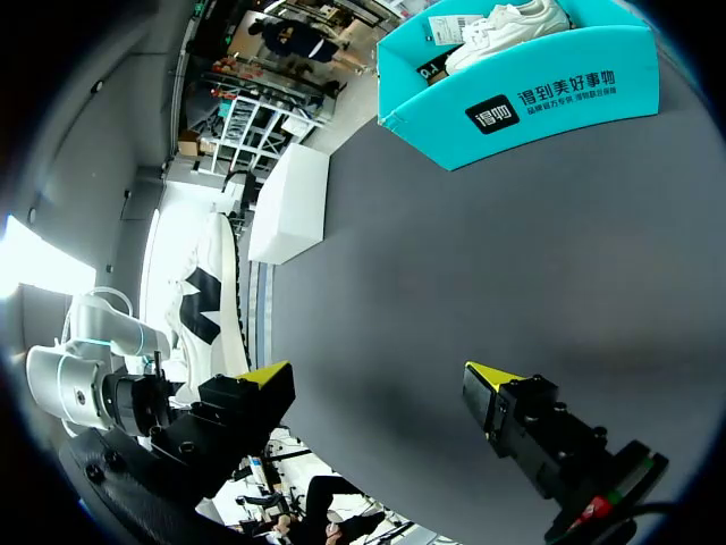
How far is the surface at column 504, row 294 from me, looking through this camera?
278 millimetres
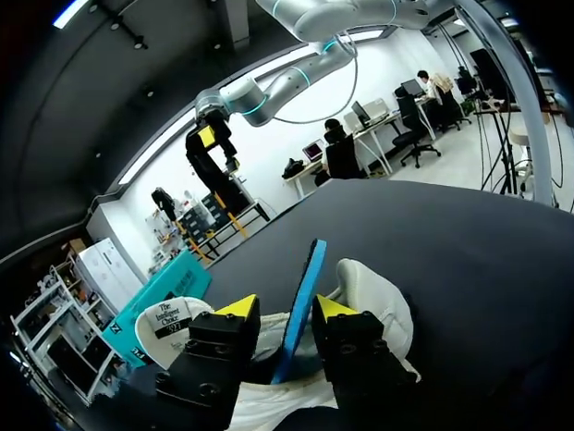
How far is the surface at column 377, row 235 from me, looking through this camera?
326 millimetres
